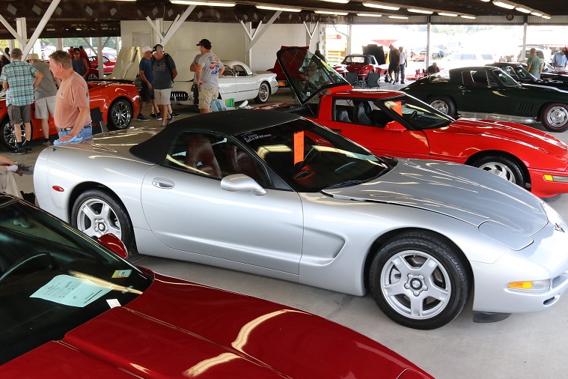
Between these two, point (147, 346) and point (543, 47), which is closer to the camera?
point (147, 346)

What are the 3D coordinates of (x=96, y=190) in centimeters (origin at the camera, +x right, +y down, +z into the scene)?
(-166, 1, 495)

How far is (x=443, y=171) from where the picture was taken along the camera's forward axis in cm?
479

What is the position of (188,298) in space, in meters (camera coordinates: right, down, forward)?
(-0.43, 0.48, 2.52)

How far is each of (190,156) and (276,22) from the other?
25.1 m

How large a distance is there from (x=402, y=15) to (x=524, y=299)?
26499 mm

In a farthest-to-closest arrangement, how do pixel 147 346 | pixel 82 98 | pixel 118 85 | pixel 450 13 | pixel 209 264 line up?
pixel 450 13 → pixel 118 85 → pixel 82 98 → pixel 209 264 → pixel 147 346

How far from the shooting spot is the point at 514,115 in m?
12.8

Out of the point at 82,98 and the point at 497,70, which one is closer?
the point at 82,98

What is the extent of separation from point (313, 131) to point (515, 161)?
2942mm

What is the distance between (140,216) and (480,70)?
1067 centimetres

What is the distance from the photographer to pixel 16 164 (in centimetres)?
522

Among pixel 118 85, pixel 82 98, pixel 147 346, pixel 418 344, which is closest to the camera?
pixel 147 346

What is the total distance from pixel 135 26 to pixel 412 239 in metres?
20.4

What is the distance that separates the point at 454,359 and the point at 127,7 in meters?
17.8

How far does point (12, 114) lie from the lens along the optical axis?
972 cm

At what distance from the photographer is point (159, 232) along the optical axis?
15.2 feet

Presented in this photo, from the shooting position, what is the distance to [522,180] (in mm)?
6631

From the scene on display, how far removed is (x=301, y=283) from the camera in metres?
4.25

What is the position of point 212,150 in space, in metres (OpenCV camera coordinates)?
(-0.57, -0.31, 4.54)

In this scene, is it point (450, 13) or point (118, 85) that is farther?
point (450, 13)

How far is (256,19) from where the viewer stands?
80.6 ft

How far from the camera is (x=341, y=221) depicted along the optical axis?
13.0ft
